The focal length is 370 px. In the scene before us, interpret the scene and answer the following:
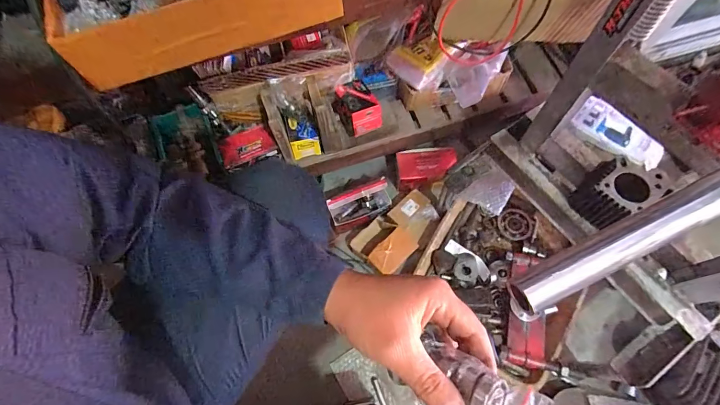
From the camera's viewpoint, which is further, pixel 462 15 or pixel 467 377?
pixel 462 15

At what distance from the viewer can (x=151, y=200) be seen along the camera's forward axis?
0.324 m

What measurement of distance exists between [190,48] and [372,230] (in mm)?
494

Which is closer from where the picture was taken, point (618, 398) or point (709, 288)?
point (709, 288)

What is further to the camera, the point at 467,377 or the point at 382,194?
the point at 382,194

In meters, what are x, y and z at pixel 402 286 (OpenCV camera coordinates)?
(0.033, 0.066, 0.286)

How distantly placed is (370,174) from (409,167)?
97 millimetres

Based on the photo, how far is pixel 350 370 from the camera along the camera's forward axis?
681 mm

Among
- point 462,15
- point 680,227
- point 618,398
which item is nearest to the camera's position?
point 680,227

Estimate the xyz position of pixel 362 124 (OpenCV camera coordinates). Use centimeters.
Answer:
(0.5, -14.3, 66.9)

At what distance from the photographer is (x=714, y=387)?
1.787ft

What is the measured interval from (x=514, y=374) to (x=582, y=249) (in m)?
0.491

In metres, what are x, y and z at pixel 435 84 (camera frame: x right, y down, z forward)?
(0.148, -0.229, 0.712)

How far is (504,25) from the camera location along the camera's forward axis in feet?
1.502

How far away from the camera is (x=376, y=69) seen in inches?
29.70

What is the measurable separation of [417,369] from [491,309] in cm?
48.7

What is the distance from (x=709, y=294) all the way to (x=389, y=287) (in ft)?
1.554

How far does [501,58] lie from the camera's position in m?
0.687

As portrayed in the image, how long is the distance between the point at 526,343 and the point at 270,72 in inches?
25.28

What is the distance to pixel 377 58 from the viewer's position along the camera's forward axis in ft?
2.511

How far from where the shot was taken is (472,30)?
1.525 ft

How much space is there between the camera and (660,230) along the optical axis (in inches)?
9.22

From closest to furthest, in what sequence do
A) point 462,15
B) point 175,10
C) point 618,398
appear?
point 175,10 < point 462,15 < point 618,398
